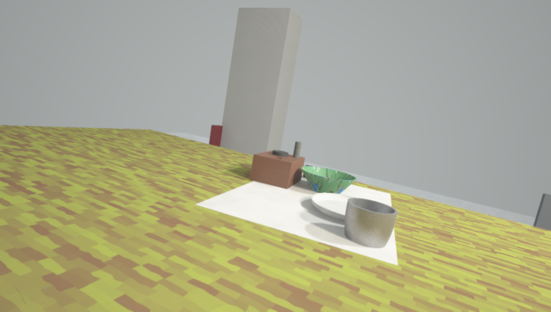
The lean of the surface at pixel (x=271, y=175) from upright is 0 deg.
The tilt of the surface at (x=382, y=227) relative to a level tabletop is 86 deg.
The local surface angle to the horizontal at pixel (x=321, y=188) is 53 deg.
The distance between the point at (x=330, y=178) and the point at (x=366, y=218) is 0.223 meters.
